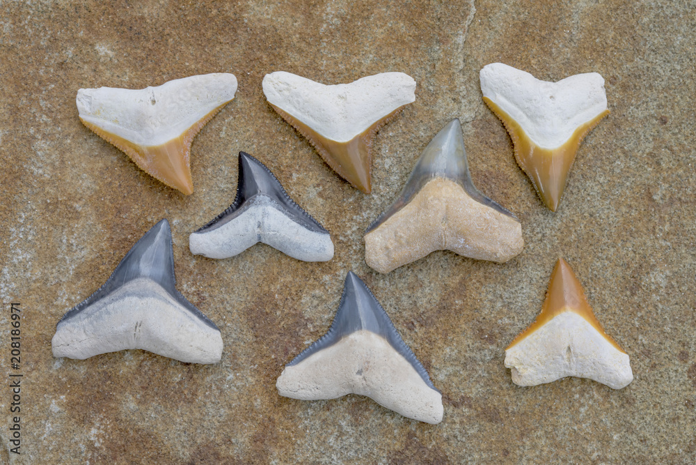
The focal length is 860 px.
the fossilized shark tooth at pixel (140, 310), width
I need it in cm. That'd be about 1.8cm.
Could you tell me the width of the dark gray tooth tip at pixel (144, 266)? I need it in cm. 1.7cm or so.
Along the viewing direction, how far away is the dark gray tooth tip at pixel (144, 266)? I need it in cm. Around 11.2cm.
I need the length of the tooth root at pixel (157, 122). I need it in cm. Approximately 2.0cm.
